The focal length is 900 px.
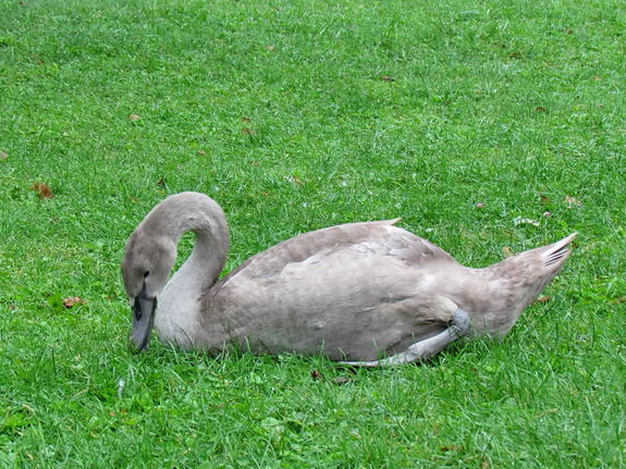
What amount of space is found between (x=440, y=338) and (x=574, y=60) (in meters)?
8.19

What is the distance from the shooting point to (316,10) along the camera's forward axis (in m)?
13.5

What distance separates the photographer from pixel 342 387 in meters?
4.24

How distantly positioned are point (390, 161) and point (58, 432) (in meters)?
5.04

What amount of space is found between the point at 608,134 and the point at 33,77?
6.55 metres

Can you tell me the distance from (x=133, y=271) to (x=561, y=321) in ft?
7.65

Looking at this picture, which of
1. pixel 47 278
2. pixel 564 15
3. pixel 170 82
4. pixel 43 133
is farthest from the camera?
pixel 564 15

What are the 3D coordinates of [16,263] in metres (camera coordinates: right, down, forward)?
(-2.09, 0.21, 6.31)

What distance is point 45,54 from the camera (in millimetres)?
11329

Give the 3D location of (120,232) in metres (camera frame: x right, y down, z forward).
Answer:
(-1.48, -0.02, 6.87)

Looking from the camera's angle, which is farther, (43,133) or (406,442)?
(43,133)

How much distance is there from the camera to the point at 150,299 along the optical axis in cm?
480

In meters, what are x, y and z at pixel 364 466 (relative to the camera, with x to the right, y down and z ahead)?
(0.19, 0.87, 3.37)

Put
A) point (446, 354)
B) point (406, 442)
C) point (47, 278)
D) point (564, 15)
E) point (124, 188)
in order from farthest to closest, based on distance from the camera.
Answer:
point (564, 15) → point (124, 188) → point (47, 278) → point (446, 354) → point (406, 442)

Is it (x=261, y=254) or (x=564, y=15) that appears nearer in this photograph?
(x=261, y=254)

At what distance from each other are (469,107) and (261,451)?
6.97 metres

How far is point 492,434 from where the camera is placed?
3473mm

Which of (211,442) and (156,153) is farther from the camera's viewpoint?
(156,153)

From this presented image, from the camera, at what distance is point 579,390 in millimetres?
3870

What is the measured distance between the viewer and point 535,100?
1004 centimetres

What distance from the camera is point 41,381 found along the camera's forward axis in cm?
435

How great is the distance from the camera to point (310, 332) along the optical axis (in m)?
4.59

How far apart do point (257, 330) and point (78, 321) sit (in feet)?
4.60
